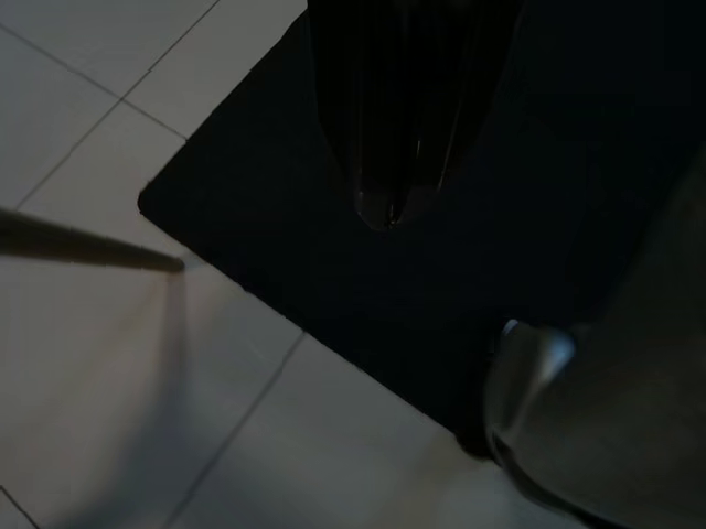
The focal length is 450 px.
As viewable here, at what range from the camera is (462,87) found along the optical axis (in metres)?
0.07

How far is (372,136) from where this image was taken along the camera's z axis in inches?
2.86

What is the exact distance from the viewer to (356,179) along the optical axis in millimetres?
82

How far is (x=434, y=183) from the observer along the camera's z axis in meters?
0.08

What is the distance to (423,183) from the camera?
0.08 meters
